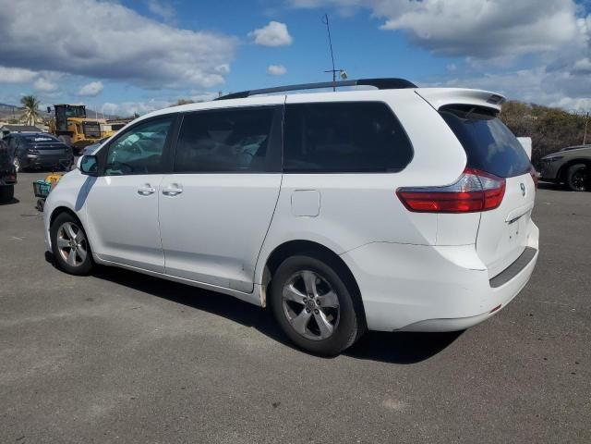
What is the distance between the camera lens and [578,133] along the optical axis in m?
21.9

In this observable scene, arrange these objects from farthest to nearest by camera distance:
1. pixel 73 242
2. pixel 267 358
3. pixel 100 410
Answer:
pixel 73 242, pixel 267 358, pixel 100 410

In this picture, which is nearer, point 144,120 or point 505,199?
point 505,199

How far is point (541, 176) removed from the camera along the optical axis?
43.2 ft

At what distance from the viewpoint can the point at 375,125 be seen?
11.2ft

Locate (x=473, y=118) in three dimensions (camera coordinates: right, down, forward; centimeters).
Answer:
(118, -69, 350)

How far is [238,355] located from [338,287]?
3.00ft

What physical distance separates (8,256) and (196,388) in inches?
179

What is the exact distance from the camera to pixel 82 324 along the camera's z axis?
4.37 meters

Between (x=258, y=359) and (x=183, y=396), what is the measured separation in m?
0.65

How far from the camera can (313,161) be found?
363 centimetres

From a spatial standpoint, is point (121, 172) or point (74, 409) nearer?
point (74, 409)

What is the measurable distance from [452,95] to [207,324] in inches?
103

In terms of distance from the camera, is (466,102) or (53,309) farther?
(53,309)

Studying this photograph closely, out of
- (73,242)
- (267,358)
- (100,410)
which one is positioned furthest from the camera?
(73,242)

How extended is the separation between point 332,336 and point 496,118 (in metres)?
2.02

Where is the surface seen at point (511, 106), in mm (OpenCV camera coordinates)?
(13691, -7300, 33344)

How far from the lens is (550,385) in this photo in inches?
129

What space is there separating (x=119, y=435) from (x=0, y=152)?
405 inches

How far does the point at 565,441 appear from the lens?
2717 millimetres

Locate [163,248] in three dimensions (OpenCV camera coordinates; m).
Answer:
(-1.14, 0.23, 4.55)

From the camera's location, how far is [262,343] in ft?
13.0

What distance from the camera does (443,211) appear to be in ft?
10.1
